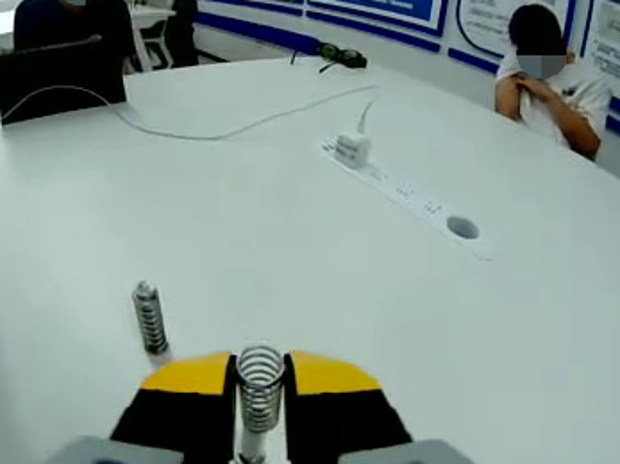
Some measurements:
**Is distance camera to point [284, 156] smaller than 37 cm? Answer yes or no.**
no

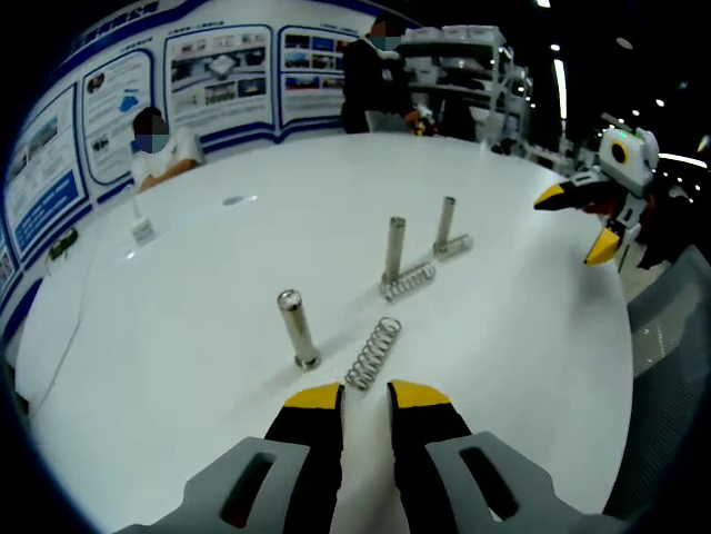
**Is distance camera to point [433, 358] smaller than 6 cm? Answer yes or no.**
no

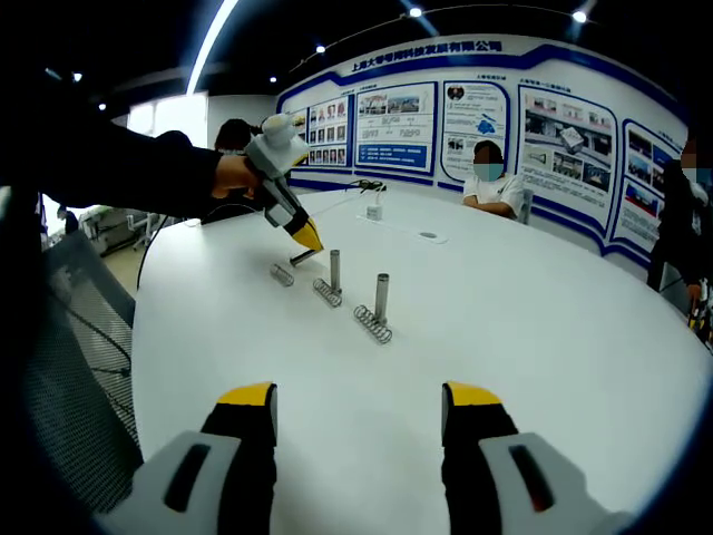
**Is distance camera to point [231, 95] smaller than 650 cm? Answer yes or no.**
yes

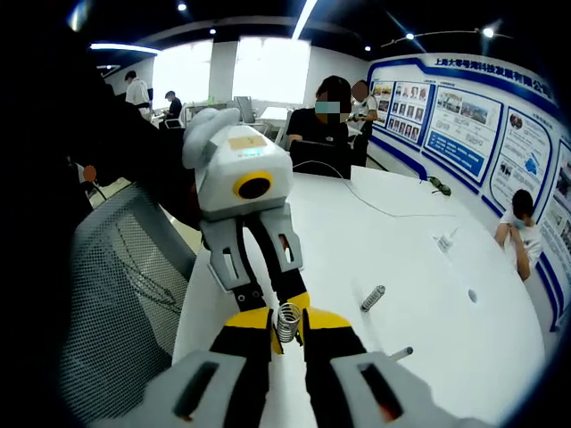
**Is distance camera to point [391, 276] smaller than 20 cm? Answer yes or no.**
no

